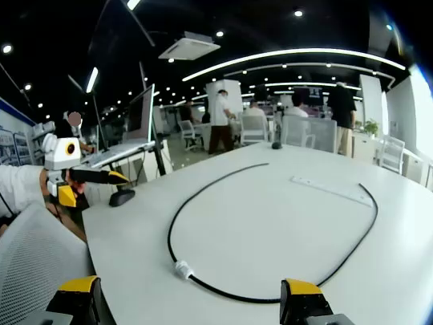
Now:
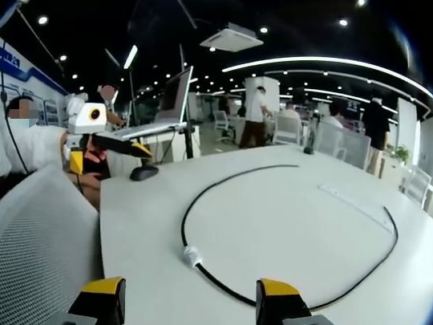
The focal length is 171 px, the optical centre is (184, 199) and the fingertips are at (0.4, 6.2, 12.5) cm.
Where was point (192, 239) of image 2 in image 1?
[180, 253]
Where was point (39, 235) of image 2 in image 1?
[38, 276]
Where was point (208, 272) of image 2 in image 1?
[202, 281]
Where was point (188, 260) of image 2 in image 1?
[180, 273]
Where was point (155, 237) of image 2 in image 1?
[144, 257]
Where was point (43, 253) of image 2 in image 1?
[46, 293]
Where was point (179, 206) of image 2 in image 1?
[161, 224]
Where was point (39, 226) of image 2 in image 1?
[36, 267]
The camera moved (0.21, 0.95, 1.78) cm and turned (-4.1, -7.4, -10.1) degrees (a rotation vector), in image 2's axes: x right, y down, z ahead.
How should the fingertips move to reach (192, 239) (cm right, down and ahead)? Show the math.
In image 1: (180, 253)
Lens distortion: small
Corrected for the turn = (180, 253) rotated by (4.1, 7.4, 10.1) degrees = (194, 240)
Parallax in x = 194 - 192 = 2 px, too small to triangulate
Depth ~ 27.5 cm
Right of the camera ~ 1.4 cm
Down from the camera ~ 6.6 cm
Offset = (right, down, depth) - fingertips = (1.4, 6.6, 27.5) - (0.4, 6.2, 12.5) = (1.0, 0.4, 15.0) cm
Would closing now pinch that exact spot? no
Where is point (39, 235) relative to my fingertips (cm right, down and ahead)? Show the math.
In image 1: (38, 276)
Lens distortion: too large to triangulate
Depth ~ 17.8 cm
Right of the camera ~ -21.1 cm
Down from the camera ~ 5.3 cm
Offset = (right, down, depth) - fingertips = (-21.1, 5.3, 17.8) - (0.4, 6.2, 12.5) = (-21.5, -0.9, 5.3) cm
Would closing now pinch that exact spot? no
